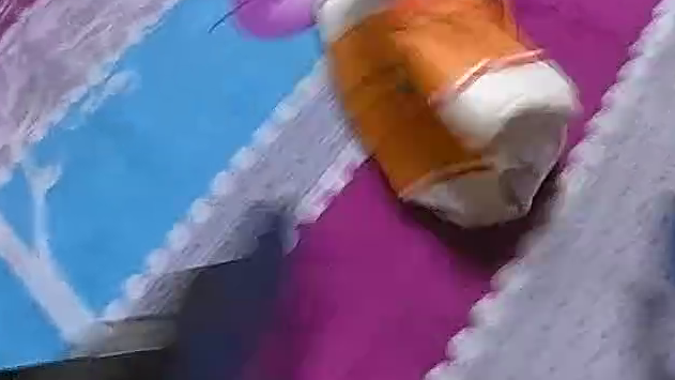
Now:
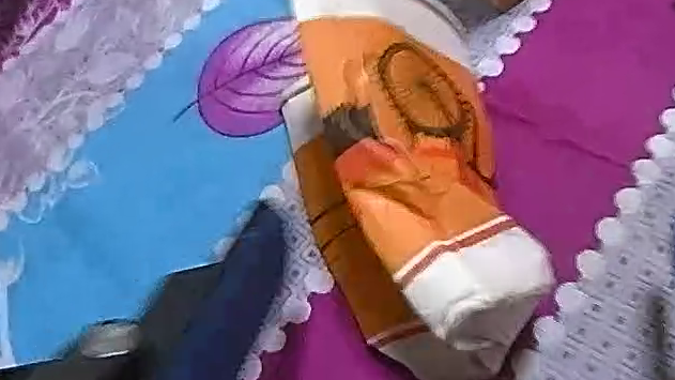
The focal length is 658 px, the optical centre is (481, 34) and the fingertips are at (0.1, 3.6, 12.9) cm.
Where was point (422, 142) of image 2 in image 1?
out of view
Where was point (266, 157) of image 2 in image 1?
[299, 56]
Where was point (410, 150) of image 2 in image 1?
out of view
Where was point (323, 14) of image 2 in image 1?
out of view
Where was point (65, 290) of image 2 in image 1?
[106, 190]
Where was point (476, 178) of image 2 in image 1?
[506, 29]
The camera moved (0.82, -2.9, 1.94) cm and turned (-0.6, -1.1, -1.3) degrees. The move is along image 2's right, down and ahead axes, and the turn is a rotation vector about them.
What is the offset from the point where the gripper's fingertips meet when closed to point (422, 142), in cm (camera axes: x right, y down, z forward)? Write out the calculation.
Same point in image 1: out of view, so can't triangulate
Depth by eye ≈ 11.8 cm
Right of the camera = (x − centre x) × depth / focal length = (422 − 481) × 11.8 / 658 = -1.1 cm
Down from the camera = (y − centre y) × depth / focal length = (142 − 34) × 11.8 / 658 = 1.9 cm
Offset = (right, down, depth) − fingertips = (-1.1, 1.9, 11.8) − (0.1, 3.6, 12.9) = (-1.2, -1.7, -1.1) cm
Between the fingers? no
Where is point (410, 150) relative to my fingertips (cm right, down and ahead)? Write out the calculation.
Same point in image 1: out of view, so can't triangulate
Depth by eye ≈ 11.4 cm
Right of the camera = (x − centre x) × depth / focal length = (410 − 481) × 11.4 / 658 = -1.2 cm
Down from the camera = (y − centre y) × depth / focal length = (150 − 34) × 11.4 / 658 = 2.0 cm
Offset = (right, down, depth) − fingertips = (-1.2, 2.0, 11.4) − (0.1, 3.6, 12.9) = (-1.3, -1.6, -1.5) cm
Between the fingers? no
